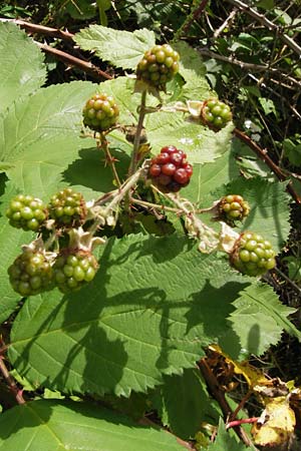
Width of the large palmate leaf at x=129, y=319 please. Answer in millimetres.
about 53 millimeters
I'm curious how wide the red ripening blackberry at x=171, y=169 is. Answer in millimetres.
about 15 millimeters
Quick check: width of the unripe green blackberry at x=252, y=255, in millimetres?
about 15 millimeters
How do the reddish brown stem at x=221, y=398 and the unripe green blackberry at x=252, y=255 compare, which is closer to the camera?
the unripe green blackberry
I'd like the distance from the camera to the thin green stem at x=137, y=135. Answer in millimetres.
about 334 millimeters
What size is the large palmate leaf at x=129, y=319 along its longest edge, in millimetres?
about 91 millimeters
